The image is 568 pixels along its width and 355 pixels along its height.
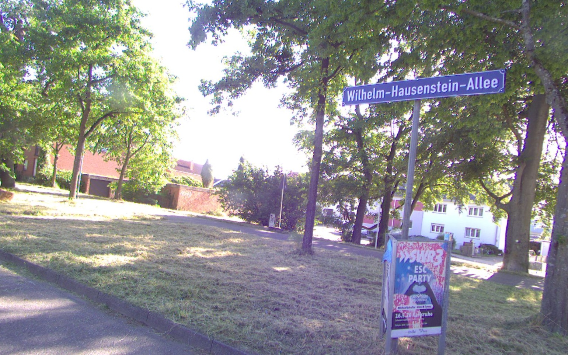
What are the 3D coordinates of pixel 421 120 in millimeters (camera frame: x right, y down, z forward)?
(1258, -501, 3401)

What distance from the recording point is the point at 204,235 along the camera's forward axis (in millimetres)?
12057

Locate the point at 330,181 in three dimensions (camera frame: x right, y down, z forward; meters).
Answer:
(3.71, 0.35, 29.28)

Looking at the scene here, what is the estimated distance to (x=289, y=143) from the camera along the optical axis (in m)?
24.5

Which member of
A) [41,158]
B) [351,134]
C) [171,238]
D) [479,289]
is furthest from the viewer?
[41,158]

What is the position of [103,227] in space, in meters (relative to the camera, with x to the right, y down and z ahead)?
(-5.52, 1.47, 10.96)

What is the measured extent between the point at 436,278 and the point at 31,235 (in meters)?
8.25

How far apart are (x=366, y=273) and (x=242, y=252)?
10.4 feet

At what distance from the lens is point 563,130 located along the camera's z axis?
4.97m

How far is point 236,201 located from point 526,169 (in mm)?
15138

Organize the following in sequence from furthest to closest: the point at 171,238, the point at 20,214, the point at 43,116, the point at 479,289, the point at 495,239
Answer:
1. the point at 495,239
2. the point at 43,116
3. the point at 20,214
4. the point at 171,238
5. the point at 479,289

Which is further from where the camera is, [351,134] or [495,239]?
[495,239]

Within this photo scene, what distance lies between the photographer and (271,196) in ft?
81.7

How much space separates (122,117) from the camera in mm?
22082

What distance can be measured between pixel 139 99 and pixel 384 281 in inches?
589

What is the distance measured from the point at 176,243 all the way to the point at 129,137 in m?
21.3

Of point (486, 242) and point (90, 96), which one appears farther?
point (486, 242)

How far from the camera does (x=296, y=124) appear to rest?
12.0m

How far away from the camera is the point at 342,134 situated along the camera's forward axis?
2341cm

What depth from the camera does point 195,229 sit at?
14.2m

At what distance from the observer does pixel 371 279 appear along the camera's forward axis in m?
7.49

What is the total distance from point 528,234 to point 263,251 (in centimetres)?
1082
